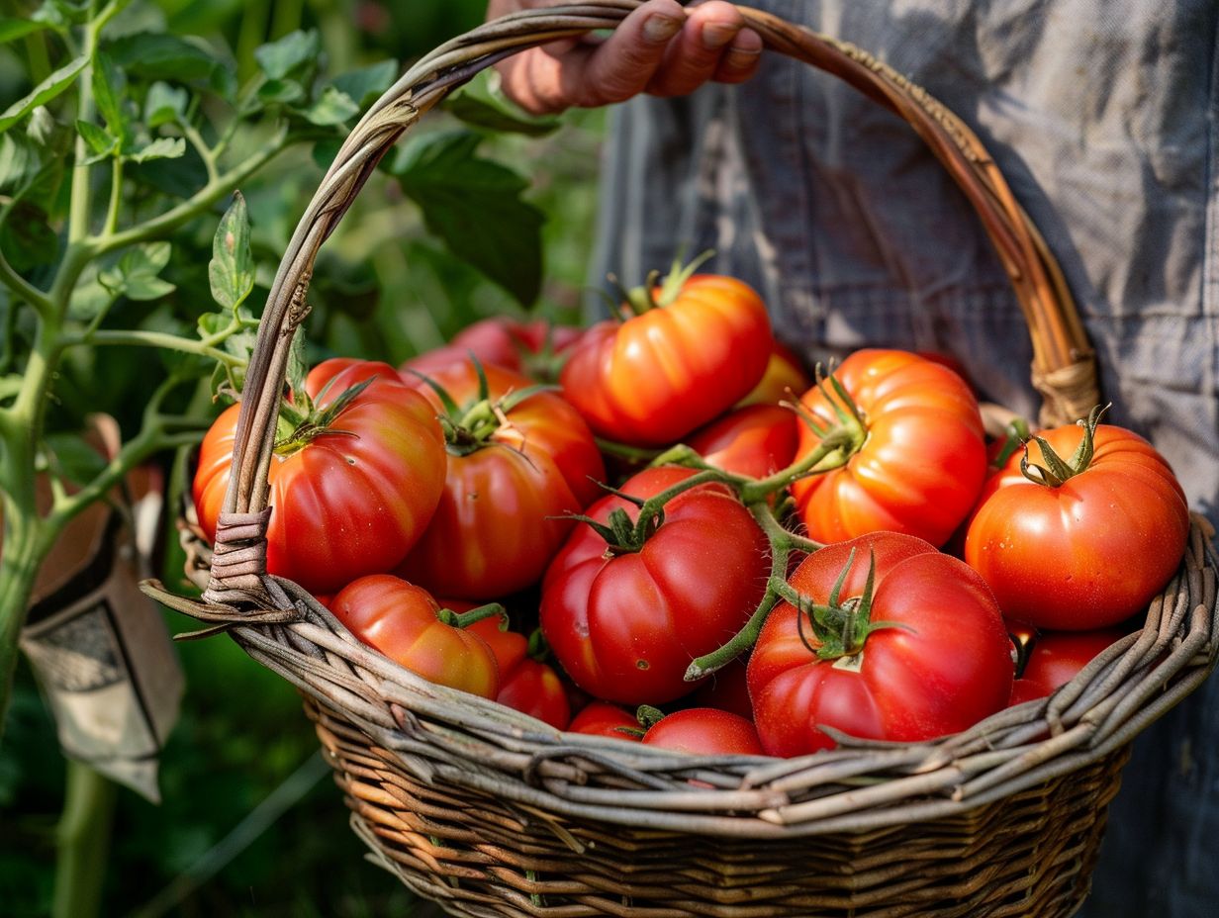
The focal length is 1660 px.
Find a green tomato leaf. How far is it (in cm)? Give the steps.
Position in the image: (476, 210)
Edge pixels: (417, 140), (540, 288)
Apparent span = sqrt((540 - 417)**2 + (288 - 140)**2) = 192 px
Actual span ~ 9.3 cm
Depth = focal length * actual span / apparent span = 1660 * 9.3 / 192 = 80.4 cm
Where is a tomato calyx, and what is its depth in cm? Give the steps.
Position in the image: (479, 413)
Edge pixels: (439, 420), (558, 388)
Apparent span = sqrt((558 - 439)**2 + (420 - 388)**2) = 123 px
Actual span ~ 5.1 cm
Depth = focal length * actual span / apparent span = 1660 * 5.1 / 123 = 68.8 cm
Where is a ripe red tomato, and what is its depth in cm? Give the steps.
Position in the image: (890, 660)
Edge pixels: (751, 693), (997, 613)
Apparent span = sqrt((997 - 751)**2 + (693 - 613)**2) = 259 px
Actual span ~ 8.6 cm
Depth = focal length * actual span / apparent span = 1660 * 8.6 / 259 = 55.1 cm
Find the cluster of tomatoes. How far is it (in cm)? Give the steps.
Position in the image: (705, 525)
Edge pixels: (201, 482), (1174, 570)
Apparent span = sqrt((1174 - 201)**2 + (570 - 482)**2) = 977 px
Actual span ~ 36.9 cm
Depth = focal length * actual span / apparent span = 1660 * 36.9 / 977 = 62.7 cm
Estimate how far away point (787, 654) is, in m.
0.567
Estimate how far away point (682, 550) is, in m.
0.614
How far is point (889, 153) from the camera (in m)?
0.754
